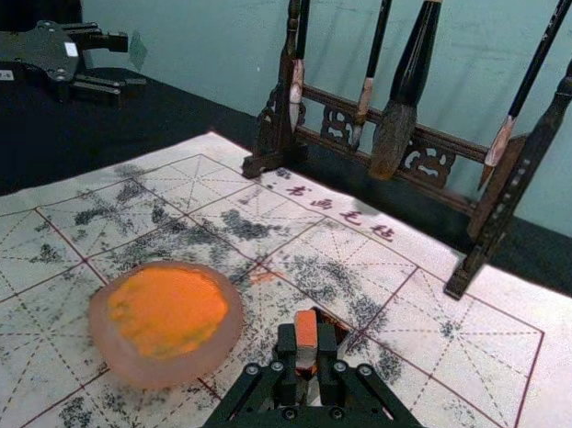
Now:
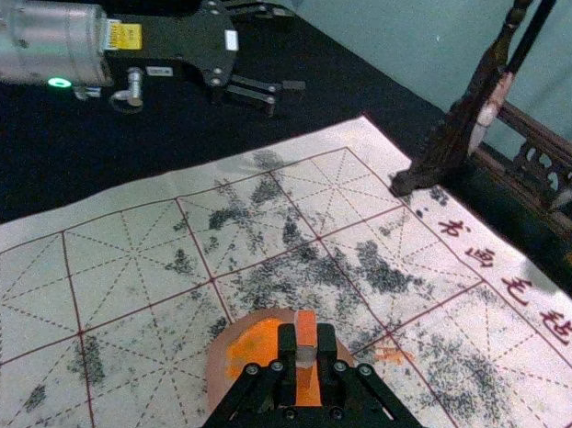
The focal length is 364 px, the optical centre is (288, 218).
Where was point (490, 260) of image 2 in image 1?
[329, 204]
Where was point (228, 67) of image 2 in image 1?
[71, 69]
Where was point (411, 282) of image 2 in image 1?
[271, 229]
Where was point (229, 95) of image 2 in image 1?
[75, 92]
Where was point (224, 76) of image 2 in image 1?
[69, 75]
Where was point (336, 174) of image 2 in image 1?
[194, 171]
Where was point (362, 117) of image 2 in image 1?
[211, 132]
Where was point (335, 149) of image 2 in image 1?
[191, 156]
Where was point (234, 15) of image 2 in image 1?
[71, 34]
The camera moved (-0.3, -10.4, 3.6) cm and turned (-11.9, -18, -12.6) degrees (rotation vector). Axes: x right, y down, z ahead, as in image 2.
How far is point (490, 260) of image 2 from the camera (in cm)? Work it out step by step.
Match in image 1: (329, 204)
Lens distortion: small
With the camera's turn undone = (329, 204) rotated by (11.9, 18, 12.6) degrees = (467, 146)
Disparity in y = 146 - 260 = -114 px
Pixels from centre = 146 - 218 = -72 px
Depth = (focal length * move down - pixels from centre * move ahead) / disparity = (364 * (-10.4) - (-72) * 3.6) / (-114) = (-3785.6 - (-259.2)) / (-114) = -3526.4 / (-114) = 30.9 cm
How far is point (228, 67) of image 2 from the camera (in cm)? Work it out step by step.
Match in image 1: (71, 69)
Lens distortion: small
With the camera's turn undone = (71, 69) rotated by (11.9, 18, 12.6) degrees = (233, -38)
Disparity in y = -38 - 67 = -105 px
Pixels from centre = -38 - 218 = -256 px
Depth = (focal length * move down - pixels from centre * move ahead) / disparity = (364 * (-10.4) - (-256) * 3.6) / (-105) = (-3785.6 - (-921.6)) / (-105) = -2864 / (-105) = 27.3 cm
